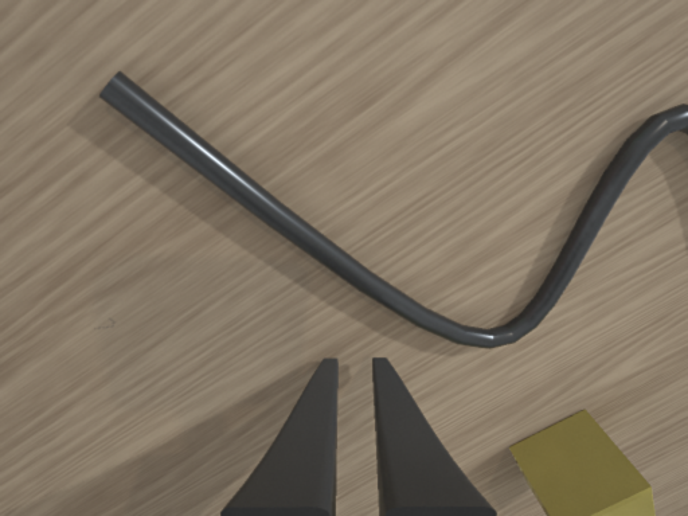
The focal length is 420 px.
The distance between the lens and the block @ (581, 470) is 170 mm.
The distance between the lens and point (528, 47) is 101 mm.
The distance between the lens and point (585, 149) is 119 mm.
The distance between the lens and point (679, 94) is 116 mm.
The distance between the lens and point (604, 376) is 178 mm.
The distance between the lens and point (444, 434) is 176 mm.
